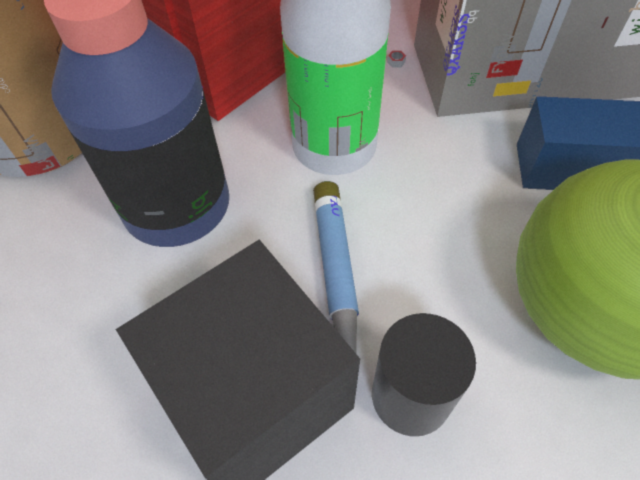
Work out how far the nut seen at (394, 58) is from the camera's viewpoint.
33 centimeters
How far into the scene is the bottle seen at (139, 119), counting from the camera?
19 centimeters
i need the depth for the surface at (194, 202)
24 centimeters
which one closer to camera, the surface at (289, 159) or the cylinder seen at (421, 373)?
the cylinder seen at (421, 373)
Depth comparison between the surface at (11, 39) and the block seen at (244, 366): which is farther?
the surface at (11, 39)
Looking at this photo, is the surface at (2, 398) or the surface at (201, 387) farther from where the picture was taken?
the surface at (2, 398)
